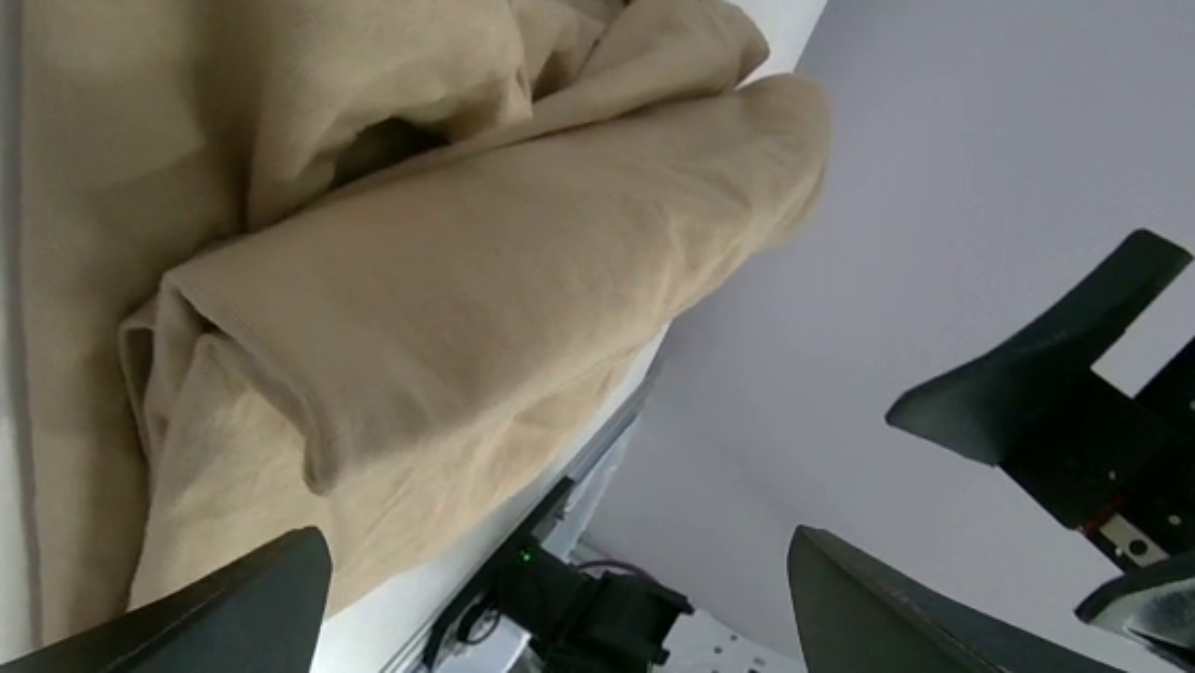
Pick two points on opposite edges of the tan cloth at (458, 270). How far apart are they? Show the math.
True size ≈ 15.3 cm
Opposite edges: (24, 275), (735, 267)
Apparent size = sqrt((735 - 24)^2 + (275 - 267)^2) = 711 px
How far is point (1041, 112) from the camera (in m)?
0.613
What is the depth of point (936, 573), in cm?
83.4
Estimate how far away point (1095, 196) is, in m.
0.622
